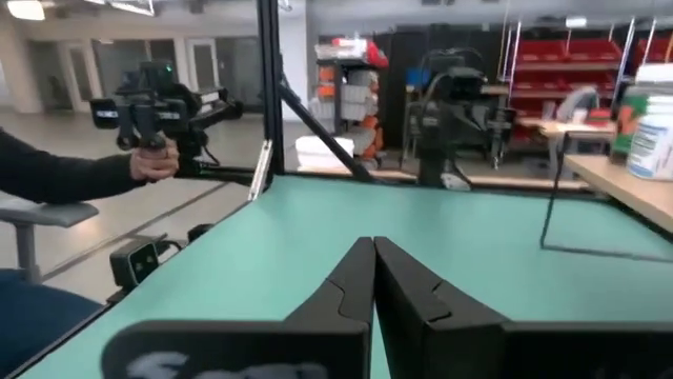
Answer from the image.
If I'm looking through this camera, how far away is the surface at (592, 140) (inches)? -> Close to 86.8 in.
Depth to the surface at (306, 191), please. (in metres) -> 0.749 m.
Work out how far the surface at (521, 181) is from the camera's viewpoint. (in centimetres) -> Roughly 79.4 cm from the viewpoint.
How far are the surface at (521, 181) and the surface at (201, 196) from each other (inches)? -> About 115.5 in, straight-line.
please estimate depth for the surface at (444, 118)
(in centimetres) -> Close to 55.5 cm.
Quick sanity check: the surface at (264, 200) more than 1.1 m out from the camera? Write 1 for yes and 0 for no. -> 0
